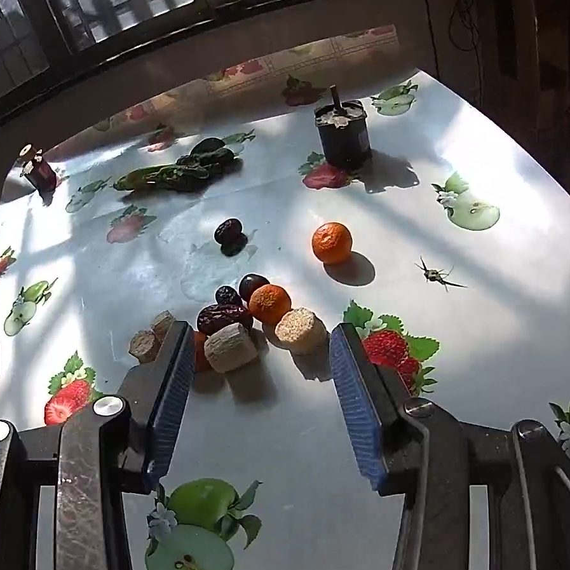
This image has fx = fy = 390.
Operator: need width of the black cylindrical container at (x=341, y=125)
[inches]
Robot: 2.2 inches
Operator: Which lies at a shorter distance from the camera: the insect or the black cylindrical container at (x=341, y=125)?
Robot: The insect
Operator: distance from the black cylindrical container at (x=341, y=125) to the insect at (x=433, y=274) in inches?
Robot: 8.0 inches
